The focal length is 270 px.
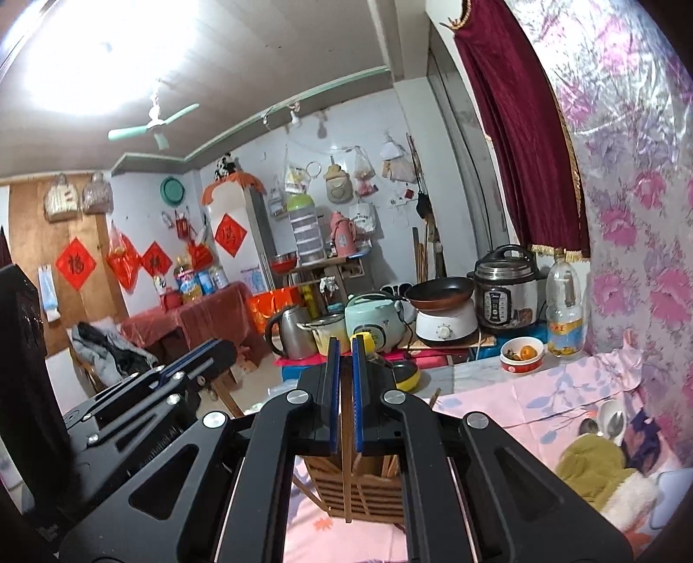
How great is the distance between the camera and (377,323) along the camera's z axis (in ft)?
3.000

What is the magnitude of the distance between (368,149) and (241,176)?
1.246m

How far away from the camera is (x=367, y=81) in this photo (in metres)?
1.860

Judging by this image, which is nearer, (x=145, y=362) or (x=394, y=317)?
(x=394, y=317)

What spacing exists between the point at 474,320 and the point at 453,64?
1576 mm

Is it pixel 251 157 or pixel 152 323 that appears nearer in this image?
pixel 152 323

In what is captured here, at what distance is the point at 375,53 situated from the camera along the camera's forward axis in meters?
1.477

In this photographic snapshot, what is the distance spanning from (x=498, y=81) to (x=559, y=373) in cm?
94.6

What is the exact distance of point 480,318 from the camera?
84.3 centimetres

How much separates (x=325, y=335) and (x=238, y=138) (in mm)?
2416

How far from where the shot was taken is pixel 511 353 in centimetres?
56.5

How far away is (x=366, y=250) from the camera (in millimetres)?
2238

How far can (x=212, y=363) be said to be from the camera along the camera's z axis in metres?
0.135

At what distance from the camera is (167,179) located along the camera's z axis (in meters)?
2.475

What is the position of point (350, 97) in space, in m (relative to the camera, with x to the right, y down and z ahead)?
(0.029, -1.724, 2.138)

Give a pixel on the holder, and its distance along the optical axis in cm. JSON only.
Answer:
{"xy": [367, 494], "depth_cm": 25.9}

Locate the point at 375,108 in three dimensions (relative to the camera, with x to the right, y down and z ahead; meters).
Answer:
(0.272, -1.602, 2.162)

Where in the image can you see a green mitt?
(593, 468)

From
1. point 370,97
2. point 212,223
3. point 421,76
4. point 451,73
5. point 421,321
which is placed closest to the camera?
point 421,321
